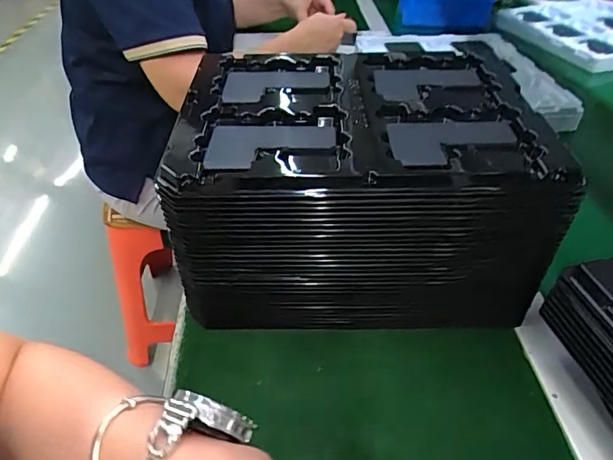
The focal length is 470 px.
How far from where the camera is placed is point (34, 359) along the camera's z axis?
30.3 centimetres

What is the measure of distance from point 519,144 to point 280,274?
0.682 feet

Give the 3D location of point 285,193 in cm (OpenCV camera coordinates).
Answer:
(-1.4, -2.5, 31.4)

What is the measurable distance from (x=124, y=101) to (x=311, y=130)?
1.818ft

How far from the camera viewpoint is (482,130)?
0.366m

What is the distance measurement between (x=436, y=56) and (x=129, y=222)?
29.03 inches

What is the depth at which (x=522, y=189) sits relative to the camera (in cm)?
31.4

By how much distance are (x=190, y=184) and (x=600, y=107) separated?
2.282 ft

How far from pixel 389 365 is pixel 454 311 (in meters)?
0.073

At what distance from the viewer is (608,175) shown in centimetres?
71.1

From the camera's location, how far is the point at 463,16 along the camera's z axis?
1044 mm

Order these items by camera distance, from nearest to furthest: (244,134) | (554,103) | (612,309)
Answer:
1. (612,309)
2. (244,134)
3. (554,103)

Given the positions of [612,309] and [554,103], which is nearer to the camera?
[612,309]

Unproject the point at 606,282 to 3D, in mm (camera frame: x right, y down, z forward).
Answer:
(191, 34, 297)

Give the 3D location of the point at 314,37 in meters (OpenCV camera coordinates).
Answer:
(0.016, -0.352, 0.857)

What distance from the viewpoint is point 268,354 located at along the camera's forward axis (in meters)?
0.396

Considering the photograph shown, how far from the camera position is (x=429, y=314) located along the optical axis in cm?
40.6

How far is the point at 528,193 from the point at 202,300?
26.3 cm

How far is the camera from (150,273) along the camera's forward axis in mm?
1479

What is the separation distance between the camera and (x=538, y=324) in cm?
41.3

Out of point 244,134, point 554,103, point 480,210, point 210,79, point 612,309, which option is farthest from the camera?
point 554,103

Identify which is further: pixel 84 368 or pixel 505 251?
pixel 505 251
